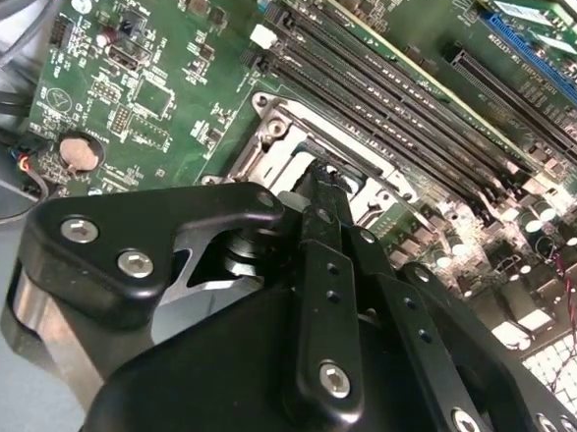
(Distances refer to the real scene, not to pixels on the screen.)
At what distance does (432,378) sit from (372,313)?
0.99 inches

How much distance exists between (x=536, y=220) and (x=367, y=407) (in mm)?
187

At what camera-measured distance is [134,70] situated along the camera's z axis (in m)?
0.177

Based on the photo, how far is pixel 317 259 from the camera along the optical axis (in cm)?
9.3

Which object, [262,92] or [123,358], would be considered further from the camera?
[262,92]

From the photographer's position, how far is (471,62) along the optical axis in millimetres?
162

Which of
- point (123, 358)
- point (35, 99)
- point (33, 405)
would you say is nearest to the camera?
point (123, 358)

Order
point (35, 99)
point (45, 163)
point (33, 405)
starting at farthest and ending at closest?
point (45, 163)
point (35, 99)
point (33, 405)

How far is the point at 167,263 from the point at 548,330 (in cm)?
24.0

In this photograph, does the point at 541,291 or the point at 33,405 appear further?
the point at 541,291

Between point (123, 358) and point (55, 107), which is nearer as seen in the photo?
point (123, 358)

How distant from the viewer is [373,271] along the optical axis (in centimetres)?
10.6

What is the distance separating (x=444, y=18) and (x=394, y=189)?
0.085 m

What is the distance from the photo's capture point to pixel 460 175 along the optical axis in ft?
0.657

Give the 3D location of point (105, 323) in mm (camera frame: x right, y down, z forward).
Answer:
(-32, 19, 69)

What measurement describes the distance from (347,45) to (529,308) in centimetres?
18.1

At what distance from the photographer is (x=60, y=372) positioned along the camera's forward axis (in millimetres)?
76

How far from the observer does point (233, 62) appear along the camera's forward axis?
0.587 feet

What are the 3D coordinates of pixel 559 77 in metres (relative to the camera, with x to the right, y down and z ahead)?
(0.118, -0.060, 0.165)

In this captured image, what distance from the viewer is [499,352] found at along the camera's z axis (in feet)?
0.308

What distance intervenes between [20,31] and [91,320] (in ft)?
0.627

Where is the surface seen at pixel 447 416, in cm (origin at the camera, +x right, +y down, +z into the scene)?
(2.6, 3.3, 6.3)

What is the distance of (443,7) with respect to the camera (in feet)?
0.524
